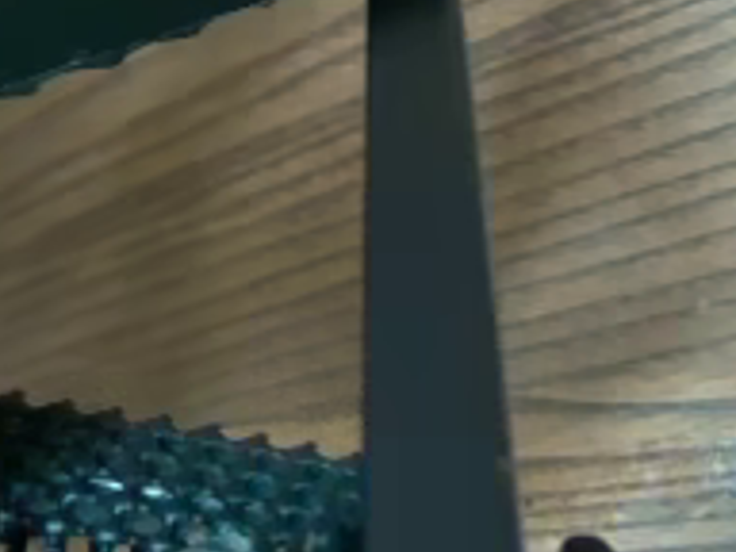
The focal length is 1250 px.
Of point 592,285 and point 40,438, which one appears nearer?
point 40,438

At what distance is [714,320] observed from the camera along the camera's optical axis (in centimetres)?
27.0

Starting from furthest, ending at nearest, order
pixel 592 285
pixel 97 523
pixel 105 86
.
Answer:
pixel 105 86 → pixel 592 285 → pixel 97 523

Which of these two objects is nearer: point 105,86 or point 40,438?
point 40,438

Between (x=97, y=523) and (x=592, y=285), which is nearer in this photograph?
(x=97, y=523)

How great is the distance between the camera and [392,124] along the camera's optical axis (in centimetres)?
10.2

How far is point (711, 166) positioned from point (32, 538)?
17.0cm

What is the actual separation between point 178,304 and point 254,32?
0.073 m

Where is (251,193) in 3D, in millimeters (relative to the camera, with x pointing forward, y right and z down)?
(322, -29, -22)

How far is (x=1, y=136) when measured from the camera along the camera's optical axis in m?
0.359

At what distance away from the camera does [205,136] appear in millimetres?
328

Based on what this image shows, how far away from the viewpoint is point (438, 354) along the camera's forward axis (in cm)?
8.6

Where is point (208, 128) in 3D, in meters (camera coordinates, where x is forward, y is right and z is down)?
(0.328, -0.041, -0.039)

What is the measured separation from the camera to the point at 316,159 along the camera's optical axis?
0.314 metres

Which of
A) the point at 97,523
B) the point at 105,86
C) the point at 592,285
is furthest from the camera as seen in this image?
the point at 105,86

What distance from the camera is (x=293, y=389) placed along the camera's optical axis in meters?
0.317

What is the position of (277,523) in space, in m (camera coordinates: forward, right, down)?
(0.159, -0.011, 0.030)

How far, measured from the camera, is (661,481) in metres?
0.276

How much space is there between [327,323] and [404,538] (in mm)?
235

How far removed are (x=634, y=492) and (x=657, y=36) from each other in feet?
0.336

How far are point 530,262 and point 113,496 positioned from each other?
0.483ft

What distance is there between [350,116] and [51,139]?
9.3cm

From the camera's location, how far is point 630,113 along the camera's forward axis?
27.8cm
